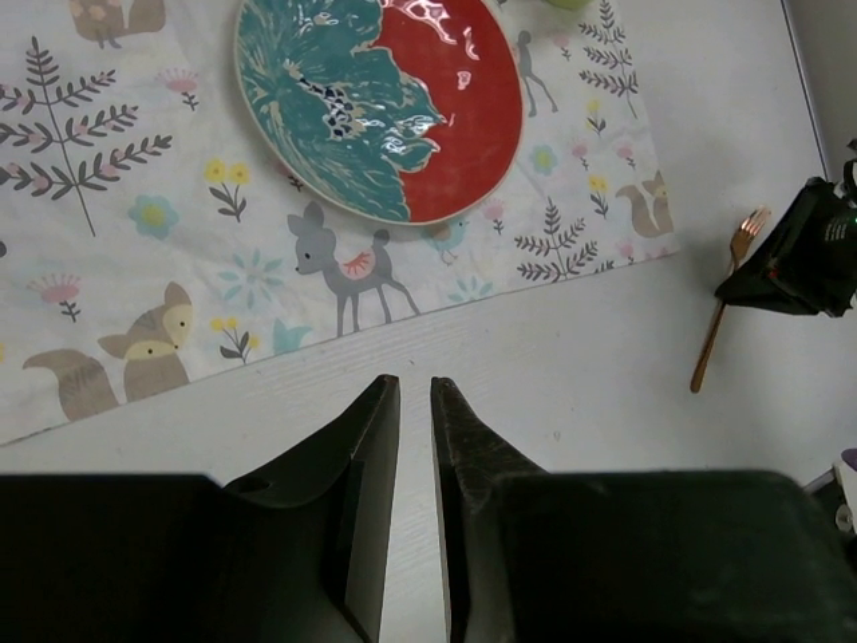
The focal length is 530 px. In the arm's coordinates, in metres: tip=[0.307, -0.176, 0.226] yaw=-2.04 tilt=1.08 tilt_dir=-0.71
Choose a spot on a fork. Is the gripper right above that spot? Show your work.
Fork: pixel (705, 359)
Going straight down, the gripper lands at: (293, 395)
Offset right in the picture ≈ 0.391 m
Offset up in the picture ≈ 0.034 m
Picture right, in the arm's axes = (cos(yaw), sin(yaw)) = (cos(-2.04), sin(-2.04)) = (-0.452, -0.892)
Picture up, in the arm's axes = (-sin(yaw), cos(yaw)) = (0.892, -0.452)
Move = offset right × picture right + offset up × picture up = 0.391 × (-0.452, -0.892) + 0.034 × (0.892, -0.452) = (-0.146, -0.364) m
New position = tip + move = (0.307, -0.176) + (-0.146, -0.364) = (0.161, -0.540) m
Distance to move = √((-0.146)² + (-0.364)²) = 0.392 m
Lined up (within 0.02 m)? 0.392 ≥ 0.02, so no
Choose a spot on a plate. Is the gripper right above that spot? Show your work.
Plate: pixel (382, 101)
Going straight down, the gripper lands at: (293, 395)
Offset right in the picture ≈ 0.054 m
Offset up in the picture ≈ 0.212 m
Picture right, in the arm's axes = (cos(yaw), sin(yaw)) = (cos(-2.04), sin(-2.04)) = (-0.452, -0.892)
Picture up, in the arm's axes = (-sin(yaw), cos(yaw)) = (0.892, -0.452)
Move = offset right × picture right + offset up × picture up = 0.054 × (-0.452, -0.892) + 0.212 × (0.892, -0.452) = (0.165, -0.144) m
New position = tip + move = (0.307, -0.176) + (0.165, -0.144) = (0.472, -0.320) m
Distance to move = √(0.165² + (-0.144)²) = 0.219 m
Lined up (within 0.02 m)? 0.219 ≥ 0.02, so no
